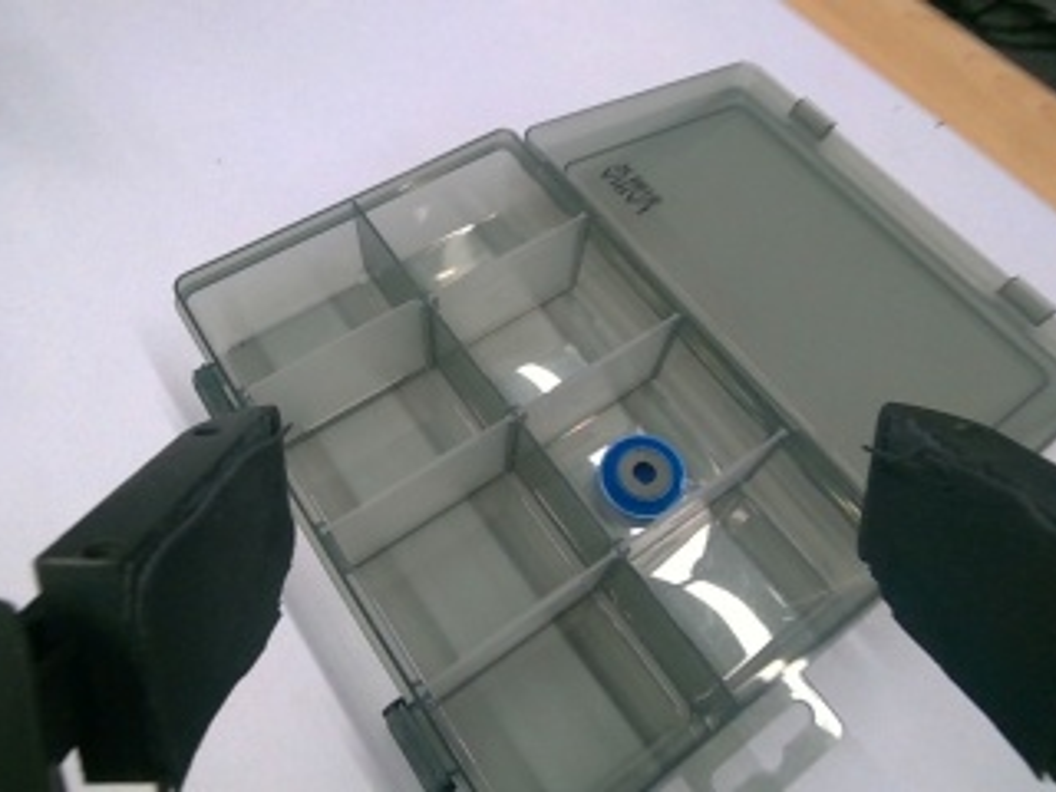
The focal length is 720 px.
Find the lid in the image. Is the blue disc to the right or left of it? -> left
Quick check: is the blue disc more than 0.01 m wide? -> yes
Up or down: where is the blue disc in the image relative to the lid? -> down
